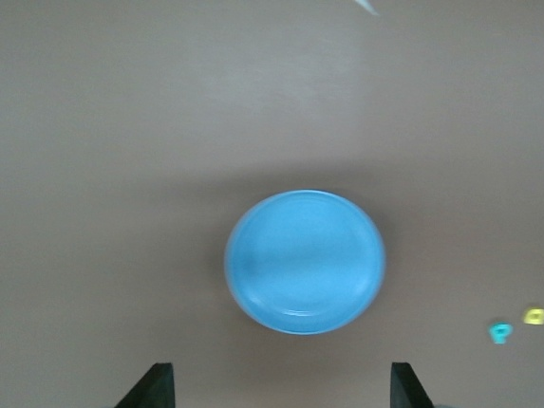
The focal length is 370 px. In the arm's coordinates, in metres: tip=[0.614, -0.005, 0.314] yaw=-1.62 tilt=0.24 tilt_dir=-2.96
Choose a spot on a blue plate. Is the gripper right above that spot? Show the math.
Blue plate: at (305, 251)
Where the gripper would land: (284, 204)
Gap right in the image ≈ 0.025 m
Gap up in the image ≈ -0.066 m
Image right, in the arm's axes = (cos(yaw), sin(yaw)) = (cos(-1.62), sin(-1.62)) = (-0.049, -0.999)
Image up, in the arm's axes = (-sin(yaw), cos(yaw)) = (0.999, -0.049)
Move = gap right × image right + gap up × image up = 0.025 × (-0.049, -0.999) + (-0.066) × (0.999, -0.049) = (-0.067, -0.022) m
Goal = tip + move = (0.614, -0.005) + (-0.067, -0.022) = (0.547, -0.027) m
Distance to move = √((-0.067)² + (-0.022)²) = 0.071 m
Lined up (within 0.02 m)? 0.071 ≥ 0.02, so no
